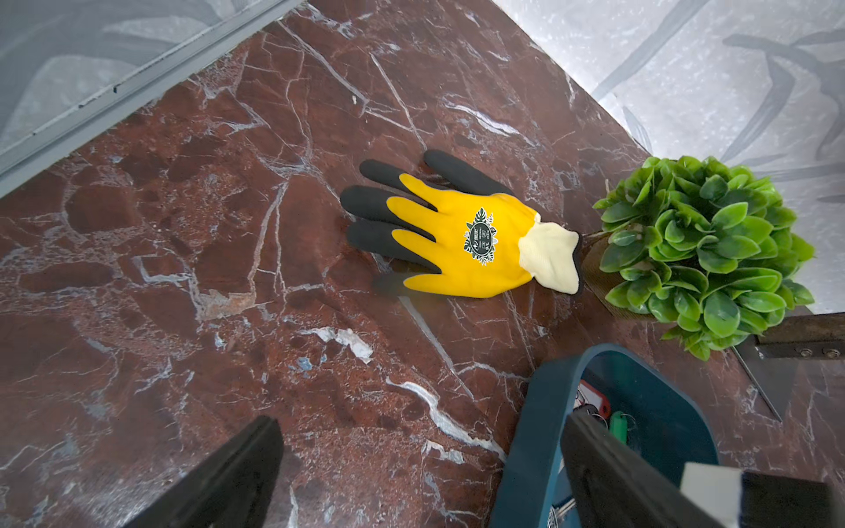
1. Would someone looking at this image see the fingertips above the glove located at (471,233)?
No.
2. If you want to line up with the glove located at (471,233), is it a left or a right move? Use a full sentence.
To bring the tool in line with the glove located at (471,233), nudge it right.
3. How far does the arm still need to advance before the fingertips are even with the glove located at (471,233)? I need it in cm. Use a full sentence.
The glove located at (471,233) lies ahead of the gripper tips, along the gripper axis, by 18.2 cm.
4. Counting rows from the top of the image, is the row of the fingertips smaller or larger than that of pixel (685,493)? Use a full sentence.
The row number is smaller for the fingertips.
